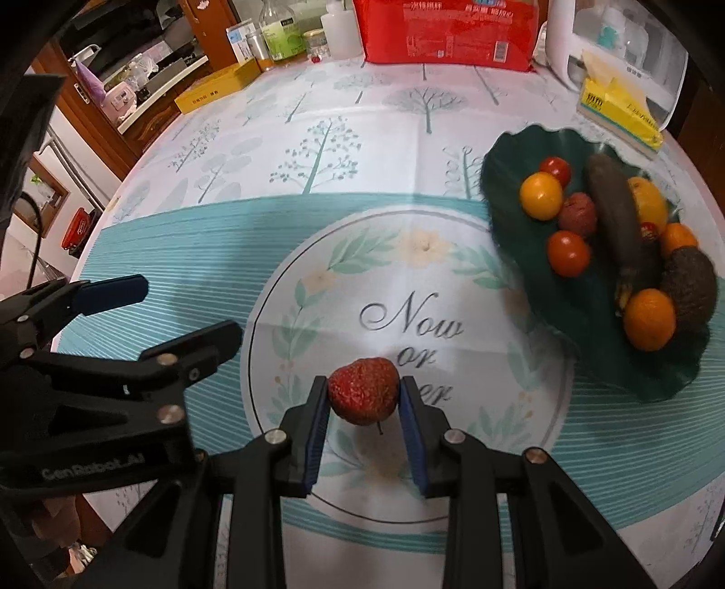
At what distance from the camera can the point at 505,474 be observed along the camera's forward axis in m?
0.061

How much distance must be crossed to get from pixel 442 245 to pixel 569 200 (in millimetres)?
97

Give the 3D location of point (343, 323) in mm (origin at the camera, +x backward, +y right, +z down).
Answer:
(-161, -12, 7)

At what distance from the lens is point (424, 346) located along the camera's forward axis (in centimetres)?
14.9

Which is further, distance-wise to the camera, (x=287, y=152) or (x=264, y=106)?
(x=264, y=106)

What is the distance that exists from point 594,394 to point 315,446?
0.526 feet

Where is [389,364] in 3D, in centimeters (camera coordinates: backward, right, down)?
(-11.6, 1.1, 2.2)

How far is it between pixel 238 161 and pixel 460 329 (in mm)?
281

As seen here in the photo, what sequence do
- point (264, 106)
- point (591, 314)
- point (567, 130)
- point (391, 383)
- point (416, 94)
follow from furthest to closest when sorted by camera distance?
point (264, 106) → point (416, 94) → point (567, 130) → point (591, 314) → point (391, 383)

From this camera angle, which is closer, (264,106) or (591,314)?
(591,314)

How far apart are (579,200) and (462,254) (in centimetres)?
9.3

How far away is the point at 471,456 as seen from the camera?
6.4 centimetres

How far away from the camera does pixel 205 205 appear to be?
0.759 feet

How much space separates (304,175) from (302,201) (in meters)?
0.034

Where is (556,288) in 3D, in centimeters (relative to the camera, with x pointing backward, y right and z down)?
(-13.7, 11.5, -1.4)

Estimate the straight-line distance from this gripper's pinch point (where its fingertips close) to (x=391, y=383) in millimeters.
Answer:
24

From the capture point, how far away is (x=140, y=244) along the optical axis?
0.236 meters

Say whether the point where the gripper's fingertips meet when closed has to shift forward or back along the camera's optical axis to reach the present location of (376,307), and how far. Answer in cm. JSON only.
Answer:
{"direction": "forward", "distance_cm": 3.3}

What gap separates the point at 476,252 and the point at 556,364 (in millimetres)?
86

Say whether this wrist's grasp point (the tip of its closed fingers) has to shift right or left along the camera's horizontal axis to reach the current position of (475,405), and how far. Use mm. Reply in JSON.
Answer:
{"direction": "right", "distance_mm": 58}

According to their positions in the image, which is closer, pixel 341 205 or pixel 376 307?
pixel 376 307

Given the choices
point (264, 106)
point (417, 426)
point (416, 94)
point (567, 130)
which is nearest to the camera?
point (417, 426)

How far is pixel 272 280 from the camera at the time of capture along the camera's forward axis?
0.181 m

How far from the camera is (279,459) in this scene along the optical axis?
6.7cm

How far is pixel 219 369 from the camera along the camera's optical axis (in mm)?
163

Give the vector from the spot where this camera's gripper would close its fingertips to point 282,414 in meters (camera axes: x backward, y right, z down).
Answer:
(-0.017, -0.048, 0.023)

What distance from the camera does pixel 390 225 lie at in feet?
0.597
